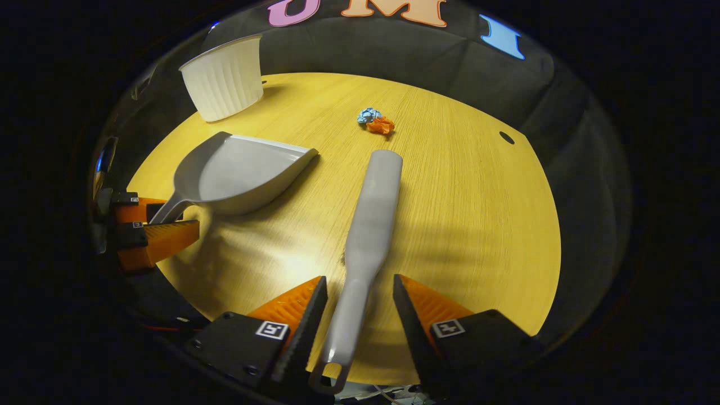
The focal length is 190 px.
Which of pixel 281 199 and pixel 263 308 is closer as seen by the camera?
pixel 263 308

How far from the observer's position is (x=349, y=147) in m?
0.252

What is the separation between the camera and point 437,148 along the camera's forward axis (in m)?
0.264

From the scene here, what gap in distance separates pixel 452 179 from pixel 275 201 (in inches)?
9.65

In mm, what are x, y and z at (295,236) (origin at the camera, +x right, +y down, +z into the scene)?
(-66, 20, 196)

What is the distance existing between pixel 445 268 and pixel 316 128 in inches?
11.66

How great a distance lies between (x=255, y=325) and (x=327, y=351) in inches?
2.36

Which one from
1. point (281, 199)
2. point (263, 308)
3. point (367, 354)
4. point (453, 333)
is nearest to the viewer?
point (453, 333)

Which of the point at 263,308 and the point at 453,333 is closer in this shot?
the point at 453,333

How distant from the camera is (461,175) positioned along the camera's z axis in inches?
9.68

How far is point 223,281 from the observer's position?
0.166 metres

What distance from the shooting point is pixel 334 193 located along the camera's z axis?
0.220 meters

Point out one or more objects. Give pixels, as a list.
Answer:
- trash (376, 121)
- white ribbed garbage bin (225, 79)
- broom (368, 225)

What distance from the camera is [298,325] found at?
7.9cm

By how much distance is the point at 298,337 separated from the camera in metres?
0.070

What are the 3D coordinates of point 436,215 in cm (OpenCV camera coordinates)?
(10.1, -0.7, 21.6)

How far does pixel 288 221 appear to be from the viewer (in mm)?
202

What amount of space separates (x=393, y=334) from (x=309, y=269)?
0.120m
